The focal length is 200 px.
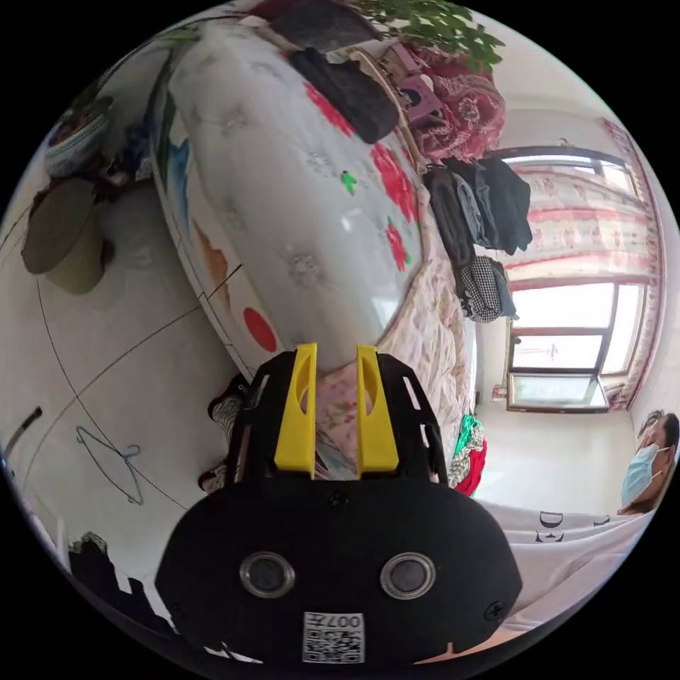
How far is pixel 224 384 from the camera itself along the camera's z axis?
2.296 ft

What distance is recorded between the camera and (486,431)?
193.8cm

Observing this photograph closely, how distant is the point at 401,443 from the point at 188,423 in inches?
31.77

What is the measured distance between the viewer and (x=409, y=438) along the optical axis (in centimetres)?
7.0

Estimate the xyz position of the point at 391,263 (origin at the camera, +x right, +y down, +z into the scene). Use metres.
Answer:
(0.067, -0.113, 0.251)

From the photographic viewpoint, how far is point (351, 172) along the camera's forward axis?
0.186 meters

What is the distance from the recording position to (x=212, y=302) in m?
0.379

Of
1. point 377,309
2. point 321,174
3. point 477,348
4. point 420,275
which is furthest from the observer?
point 477,348

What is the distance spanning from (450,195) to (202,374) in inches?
42.08

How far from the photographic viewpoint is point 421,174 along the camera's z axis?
0.488 metres

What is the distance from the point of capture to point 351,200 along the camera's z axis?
0.598ft

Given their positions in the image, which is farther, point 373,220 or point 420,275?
point 420,275

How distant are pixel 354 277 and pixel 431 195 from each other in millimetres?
606

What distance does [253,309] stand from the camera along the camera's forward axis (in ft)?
0.879

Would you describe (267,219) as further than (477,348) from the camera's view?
No

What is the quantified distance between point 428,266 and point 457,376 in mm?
429

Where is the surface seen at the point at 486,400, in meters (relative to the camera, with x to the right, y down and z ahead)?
(1.941, 0.716, 2.202)

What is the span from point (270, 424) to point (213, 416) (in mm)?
746

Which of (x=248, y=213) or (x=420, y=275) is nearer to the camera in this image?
(x=248, y=213)

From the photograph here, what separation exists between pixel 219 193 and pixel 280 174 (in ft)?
0.299

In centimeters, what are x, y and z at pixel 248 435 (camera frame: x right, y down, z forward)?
(-3.6, 3.4, 6.8)

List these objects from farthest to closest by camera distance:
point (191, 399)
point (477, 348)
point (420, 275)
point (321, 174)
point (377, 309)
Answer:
point (477, 348) > point (191, 399) > point (420, 275) > point (377, 309) > point (321, 174)

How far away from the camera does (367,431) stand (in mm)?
73
